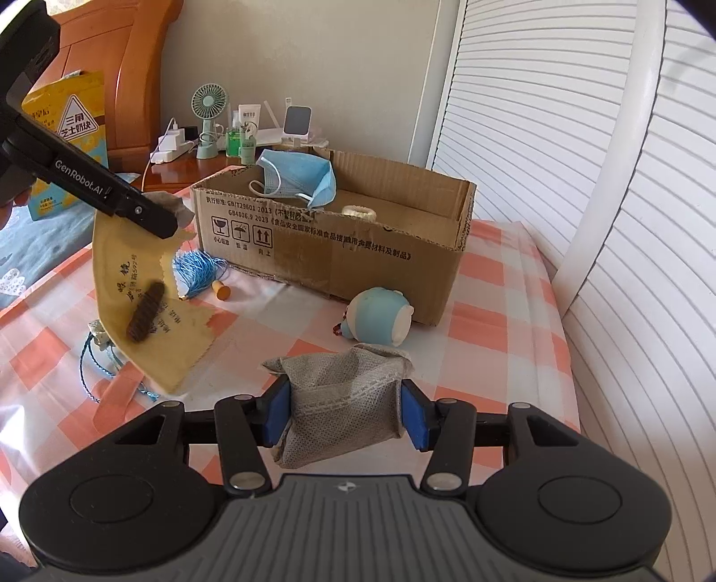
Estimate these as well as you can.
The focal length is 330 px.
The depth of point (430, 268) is 9.5 in.
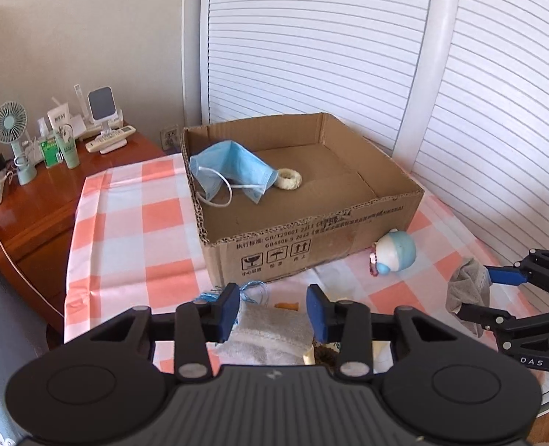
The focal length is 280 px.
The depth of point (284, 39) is 23.3 in.
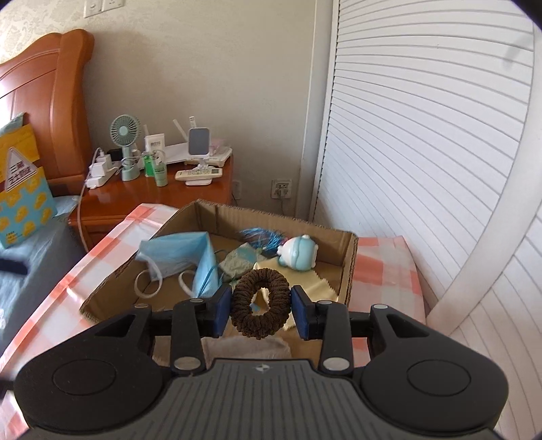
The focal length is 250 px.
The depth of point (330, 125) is 31.2 in.
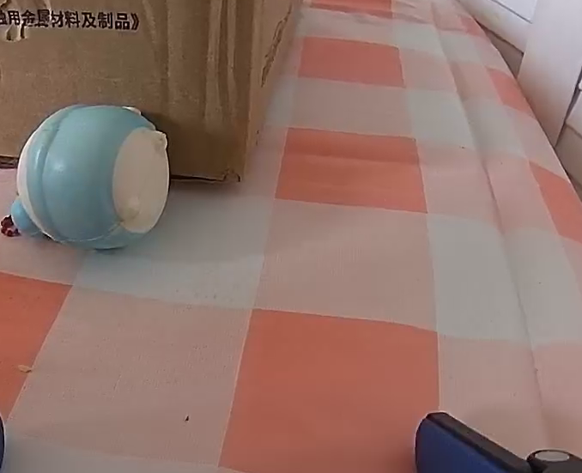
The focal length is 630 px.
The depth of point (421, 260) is 8.3 in.
